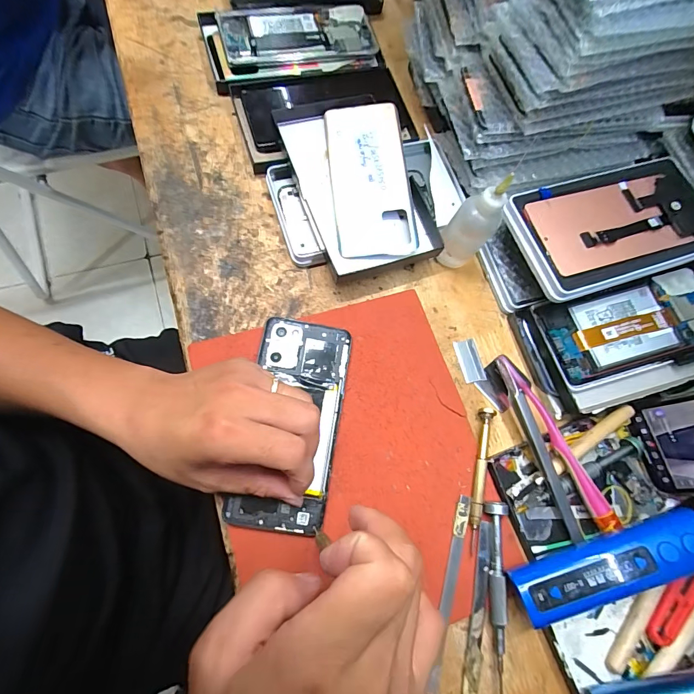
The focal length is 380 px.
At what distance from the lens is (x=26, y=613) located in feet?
0.80

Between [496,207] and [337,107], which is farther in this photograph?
[337,107]

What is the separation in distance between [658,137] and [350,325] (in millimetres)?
348

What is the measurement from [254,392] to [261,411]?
0.045 feet

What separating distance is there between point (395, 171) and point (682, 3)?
207mm

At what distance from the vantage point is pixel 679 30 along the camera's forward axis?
0.26 m

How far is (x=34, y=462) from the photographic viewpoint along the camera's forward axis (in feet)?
0.97

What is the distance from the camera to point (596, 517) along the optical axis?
29.0 centimetres

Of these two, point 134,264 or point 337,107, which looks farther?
point 134,264

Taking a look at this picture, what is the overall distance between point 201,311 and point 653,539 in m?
0.37

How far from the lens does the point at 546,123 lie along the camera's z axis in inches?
12.08

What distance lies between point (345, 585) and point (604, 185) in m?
0.38

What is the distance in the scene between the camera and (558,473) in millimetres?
310

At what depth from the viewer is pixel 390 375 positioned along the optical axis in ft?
1.07

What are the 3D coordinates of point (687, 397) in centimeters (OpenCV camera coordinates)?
(26.2, 3.9, 29.6)

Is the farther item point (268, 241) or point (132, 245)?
point (132, 245)

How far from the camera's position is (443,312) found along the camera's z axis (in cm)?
35.5

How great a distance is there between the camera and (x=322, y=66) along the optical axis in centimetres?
40.1

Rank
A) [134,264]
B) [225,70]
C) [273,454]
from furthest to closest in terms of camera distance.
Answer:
[134,264], [225,70], [273,454]

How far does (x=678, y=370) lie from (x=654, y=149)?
21.5 cm

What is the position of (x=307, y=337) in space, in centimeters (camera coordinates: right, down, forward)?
(-3.3, -0.8, 31.9)

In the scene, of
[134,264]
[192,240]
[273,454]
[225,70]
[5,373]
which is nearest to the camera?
[273,454]

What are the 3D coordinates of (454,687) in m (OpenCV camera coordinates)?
(0.074, 0.236, 0.267)
